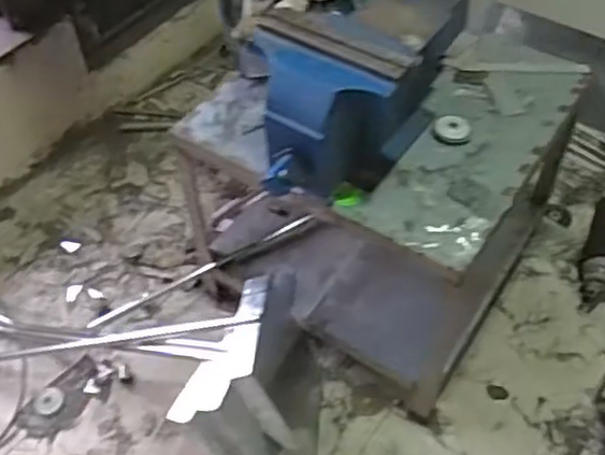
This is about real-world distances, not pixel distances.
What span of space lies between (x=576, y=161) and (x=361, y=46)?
1182 mm

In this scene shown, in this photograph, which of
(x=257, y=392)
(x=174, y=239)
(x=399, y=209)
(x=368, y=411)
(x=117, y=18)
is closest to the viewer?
(x=399, y=209)

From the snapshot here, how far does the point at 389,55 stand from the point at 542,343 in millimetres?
902

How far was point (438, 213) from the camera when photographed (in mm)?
1243

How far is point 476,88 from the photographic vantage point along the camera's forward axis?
1.38 meters

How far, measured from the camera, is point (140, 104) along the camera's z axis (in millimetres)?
2172

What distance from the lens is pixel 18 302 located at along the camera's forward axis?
1.74 m

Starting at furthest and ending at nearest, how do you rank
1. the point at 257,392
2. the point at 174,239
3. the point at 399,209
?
the point at 174,239 → the point at 257,392 → the point at 399,209

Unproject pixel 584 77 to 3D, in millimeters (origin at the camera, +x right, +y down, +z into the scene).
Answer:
(539, -286, 1360)

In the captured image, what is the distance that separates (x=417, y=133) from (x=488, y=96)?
0.18m

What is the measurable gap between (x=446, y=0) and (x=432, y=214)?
15.40 inches

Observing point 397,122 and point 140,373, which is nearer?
point 397,122

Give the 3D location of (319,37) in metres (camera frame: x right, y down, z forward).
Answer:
(0.025, -0.281, 1.051)

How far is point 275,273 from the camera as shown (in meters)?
1.59

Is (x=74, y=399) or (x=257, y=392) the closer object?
(x=257, y=392)

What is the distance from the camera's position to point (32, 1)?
5.838 feet

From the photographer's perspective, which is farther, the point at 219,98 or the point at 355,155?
the point at 219,98

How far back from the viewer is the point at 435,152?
49.96 inches

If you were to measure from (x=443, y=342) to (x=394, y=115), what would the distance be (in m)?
0.48

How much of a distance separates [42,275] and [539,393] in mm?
1217

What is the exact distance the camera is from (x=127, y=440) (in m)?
1.51

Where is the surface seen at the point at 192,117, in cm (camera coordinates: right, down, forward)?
(-20.7, -20.7, 134.8)

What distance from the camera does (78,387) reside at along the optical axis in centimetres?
159.5
